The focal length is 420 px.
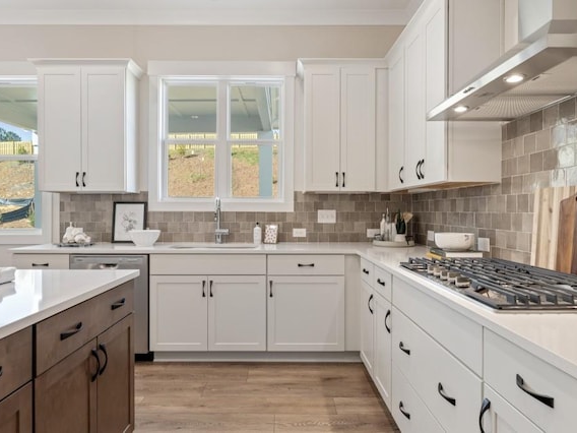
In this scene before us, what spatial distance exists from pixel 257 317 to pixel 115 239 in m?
1.57

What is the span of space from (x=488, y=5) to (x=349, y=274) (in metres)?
2.01

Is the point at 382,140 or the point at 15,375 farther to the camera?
the point at 382,140

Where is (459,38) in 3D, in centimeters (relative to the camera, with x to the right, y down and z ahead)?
(93, -97, 227)

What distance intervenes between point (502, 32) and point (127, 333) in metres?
2.49

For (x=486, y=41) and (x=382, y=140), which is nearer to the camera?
(x=486, y=41)

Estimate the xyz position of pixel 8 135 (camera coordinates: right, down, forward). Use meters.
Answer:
(-2.71, -0.78, 4.06)

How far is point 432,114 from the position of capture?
2.13 m

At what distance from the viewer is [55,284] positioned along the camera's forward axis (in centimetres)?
170

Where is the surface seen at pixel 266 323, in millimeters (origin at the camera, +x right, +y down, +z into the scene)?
(-173, 850, 3322)

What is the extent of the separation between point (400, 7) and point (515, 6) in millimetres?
1818

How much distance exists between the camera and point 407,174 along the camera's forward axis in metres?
3.08

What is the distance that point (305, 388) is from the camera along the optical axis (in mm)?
2883

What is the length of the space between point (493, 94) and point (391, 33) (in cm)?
253

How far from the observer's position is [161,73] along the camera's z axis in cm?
386

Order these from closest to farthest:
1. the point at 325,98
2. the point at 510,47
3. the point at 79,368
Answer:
the point at 79,368, the point at 510,47, the point at 325,98

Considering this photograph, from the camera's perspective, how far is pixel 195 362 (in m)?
3.37

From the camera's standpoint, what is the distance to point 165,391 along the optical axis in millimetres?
2834

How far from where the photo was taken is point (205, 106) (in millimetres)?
4025

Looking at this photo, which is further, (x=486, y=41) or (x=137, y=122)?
(x=137, y=122)

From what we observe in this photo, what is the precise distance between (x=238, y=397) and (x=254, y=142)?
227 centimetres

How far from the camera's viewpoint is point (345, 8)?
3790 mm

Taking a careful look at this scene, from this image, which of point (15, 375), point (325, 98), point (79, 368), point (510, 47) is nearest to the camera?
point (15, 375)
